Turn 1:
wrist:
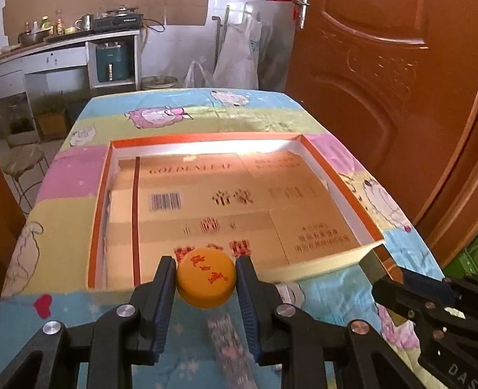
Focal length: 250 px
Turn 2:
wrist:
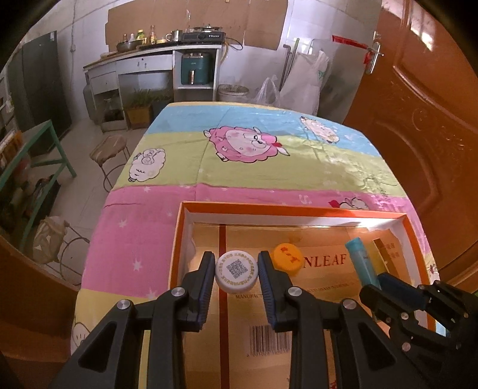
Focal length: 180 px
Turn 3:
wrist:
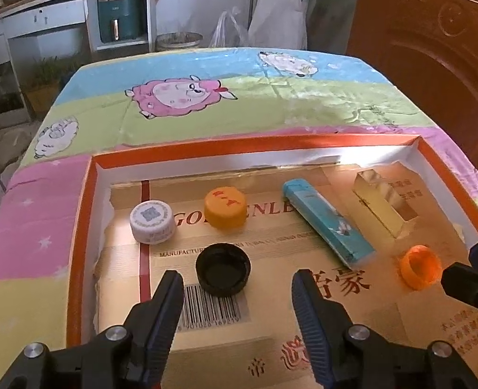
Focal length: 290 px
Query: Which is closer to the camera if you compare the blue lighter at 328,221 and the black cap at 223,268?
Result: the black cap
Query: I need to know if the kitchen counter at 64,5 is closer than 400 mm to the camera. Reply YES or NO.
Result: NO
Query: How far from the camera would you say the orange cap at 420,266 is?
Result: approx. 167 mm
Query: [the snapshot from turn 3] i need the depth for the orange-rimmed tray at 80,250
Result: approx. 148 mm
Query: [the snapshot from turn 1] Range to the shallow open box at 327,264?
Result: approx. 225 mm
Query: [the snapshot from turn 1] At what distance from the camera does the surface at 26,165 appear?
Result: approx. 835 mm
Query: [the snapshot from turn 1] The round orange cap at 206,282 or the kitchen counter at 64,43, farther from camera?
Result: the kitchen counter
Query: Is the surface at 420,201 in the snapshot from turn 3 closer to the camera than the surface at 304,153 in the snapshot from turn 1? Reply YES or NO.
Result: YES
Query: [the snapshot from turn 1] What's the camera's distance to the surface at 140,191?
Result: approx. 274 mm
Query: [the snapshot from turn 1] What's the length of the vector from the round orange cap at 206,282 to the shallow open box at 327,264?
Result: approx. 156 mm
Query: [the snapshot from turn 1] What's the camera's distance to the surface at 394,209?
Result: approx. 346 mm
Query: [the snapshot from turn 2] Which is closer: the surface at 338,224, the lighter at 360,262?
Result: the lighter at 360,262
